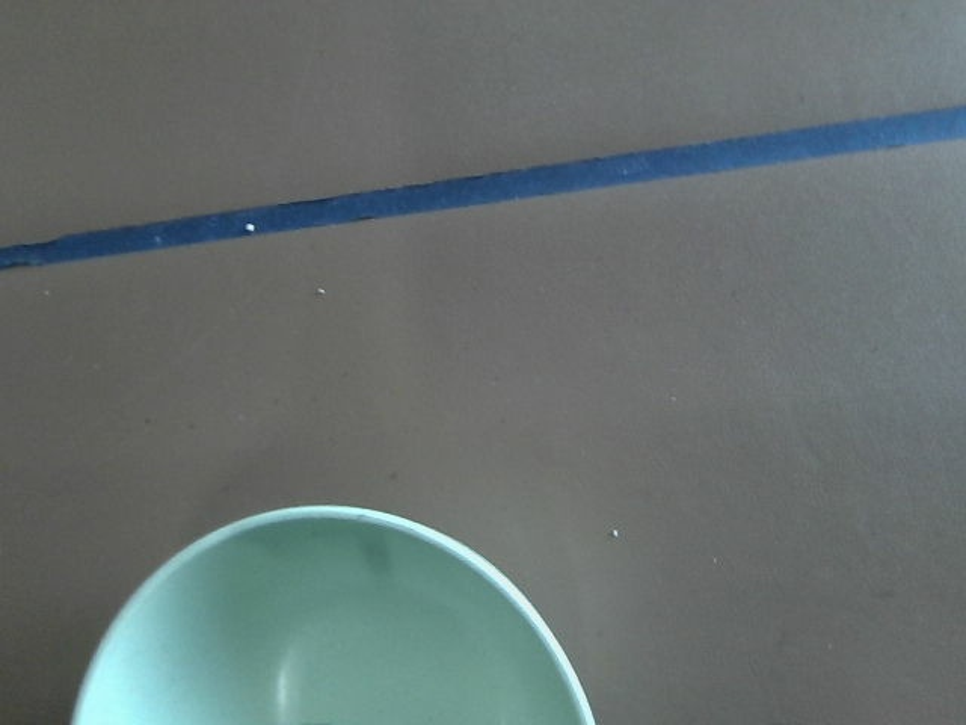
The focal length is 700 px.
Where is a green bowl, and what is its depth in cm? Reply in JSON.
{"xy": [331, 627], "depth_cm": 21.8}
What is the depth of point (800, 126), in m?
0.220
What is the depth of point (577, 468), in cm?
22.2
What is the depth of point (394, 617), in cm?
21.6
